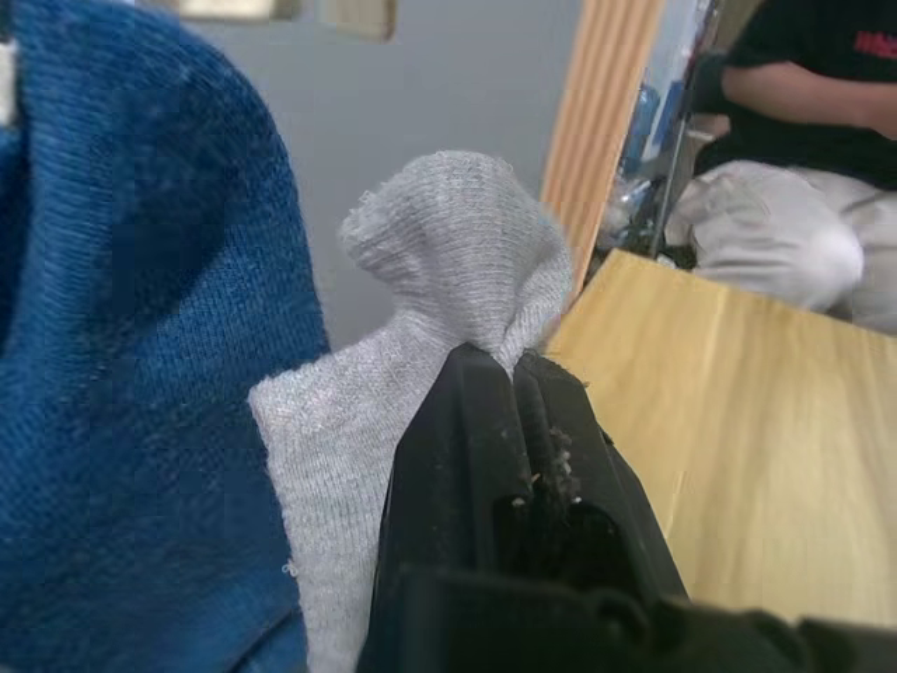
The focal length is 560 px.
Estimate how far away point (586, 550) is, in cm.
6.1
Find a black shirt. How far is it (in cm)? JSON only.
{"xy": [836, 38], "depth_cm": 84.6}
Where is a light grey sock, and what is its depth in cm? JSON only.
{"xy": [468, 253], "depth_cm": 9.4}
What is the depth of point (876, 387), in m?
0.329
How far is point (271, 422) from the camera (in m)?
0.099
